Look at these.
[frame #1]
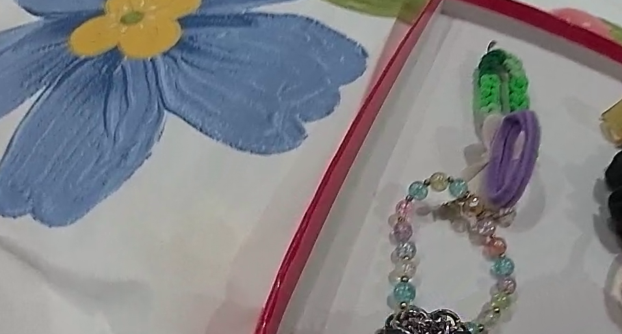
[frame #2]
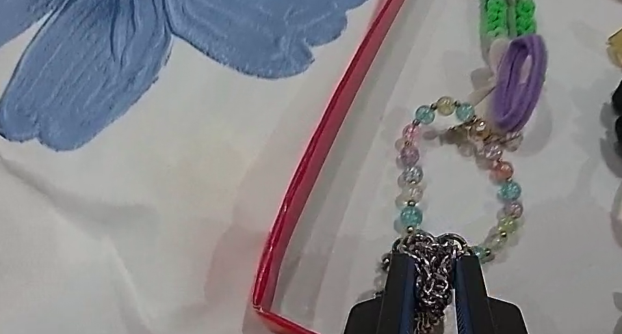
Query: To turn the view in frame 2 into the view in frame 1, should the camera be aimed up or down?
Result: Up
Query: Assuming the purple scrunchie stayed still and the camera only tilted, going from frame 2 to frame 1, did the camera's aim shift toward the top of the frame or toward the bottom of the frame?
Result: Toward the top of the frame
